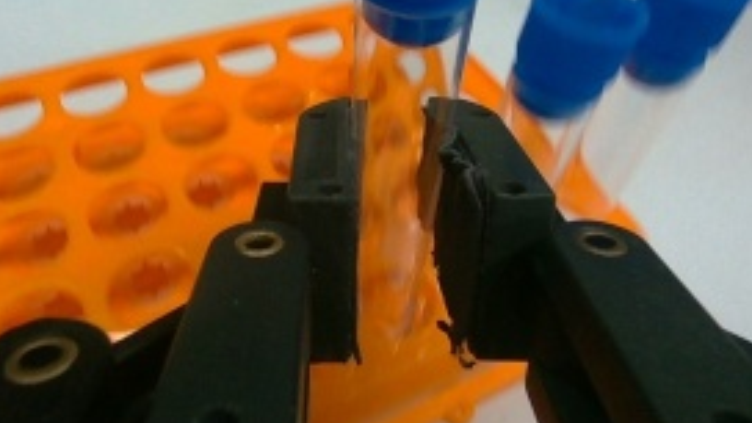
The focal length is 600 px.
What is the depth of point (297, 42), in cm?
19.9
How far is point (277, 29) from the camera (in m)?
0.192
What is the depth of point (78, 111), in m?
0.173
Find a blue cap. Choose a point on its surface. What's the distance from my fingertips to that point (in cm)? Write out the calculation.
Where the fingertips would meet: pixel (388, 171), depth ≈ 11.4 cm
Blue cap: pixel (584, 29), depth ≈ 8.3 cm
Forward = object depth - fingertip depth = 8.3 - 11.4 = -3.1 cm
Right of the fingertips ≈ 2.5 cm
Down from the fingertips ≈ -2.2 cm
Distance = √(forward² + right² + down²) = √((-3.1)² + 2.5² + (-2.2)²) = 4.5 cm
